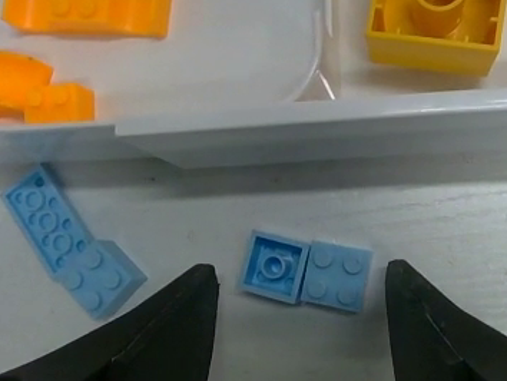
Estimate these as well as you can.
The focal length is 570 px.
If this picture were rotated 180 degrees, would the light blue lego @ (335, 282) end up to the right or left of the small blue lego @ (99, 277)?
a) left b) right

a

Which way do you tap the small blue lego @ (99, 277), right or left in this view, to open the gap between it and the light blue lego @ (335, 282)?
a) right b) left

b

